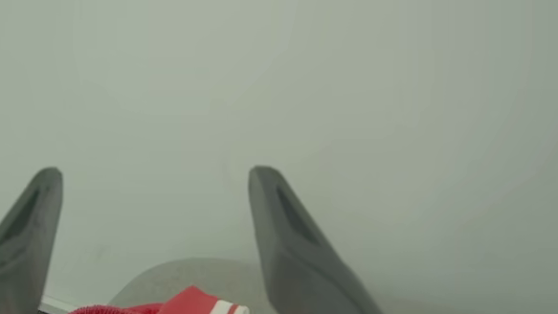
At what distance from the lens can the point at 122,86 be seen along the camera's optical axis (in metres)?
0.563

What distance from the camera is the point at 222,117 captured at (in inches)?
21.79

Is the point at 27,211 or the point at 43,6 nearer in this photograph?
the point at 27,211

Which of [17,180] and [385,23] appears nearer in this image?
[385,23]

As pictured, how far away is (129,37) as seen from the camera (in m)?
0.542

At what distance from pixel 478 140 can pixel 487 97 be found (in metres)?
0.043

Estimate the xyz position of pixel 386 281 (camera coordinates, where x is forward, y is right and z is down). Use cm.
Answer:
(57.7, 11.9, 14.5)

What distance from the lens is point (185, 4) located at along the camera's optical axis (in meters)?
0.521

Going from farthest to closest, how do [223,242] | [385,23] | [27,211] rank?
[223,242] → [385,23] → [27,211]

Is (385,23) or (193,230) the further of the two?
(193,230)

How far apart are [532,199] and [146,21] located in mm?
444

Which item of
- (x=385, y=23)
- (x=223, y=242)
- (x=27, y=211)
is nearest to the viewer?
(x=27, y=211)

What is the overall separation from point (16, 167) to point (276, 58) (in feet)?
1.382

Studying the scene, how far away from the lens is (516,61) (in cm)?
49.1

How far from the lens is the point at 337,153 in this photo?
21.40 inches

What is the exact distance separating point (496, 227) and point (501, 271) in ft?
0.166

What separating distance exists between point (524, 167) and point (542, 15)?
14.0 cm

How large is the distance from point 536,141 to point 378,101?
0.144 meters

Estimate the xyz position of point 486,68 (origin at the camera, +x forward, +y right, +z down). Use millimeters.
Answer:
(496, 188, -82)

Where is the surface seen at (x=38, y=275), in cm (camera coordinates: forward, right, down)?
(8.1, -4.5, 2.3)

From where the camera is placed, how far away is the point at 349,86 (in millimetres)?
520

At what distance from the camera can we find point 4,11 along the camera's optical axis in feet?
1.844

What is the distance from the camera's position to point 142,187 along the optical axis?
0.602m
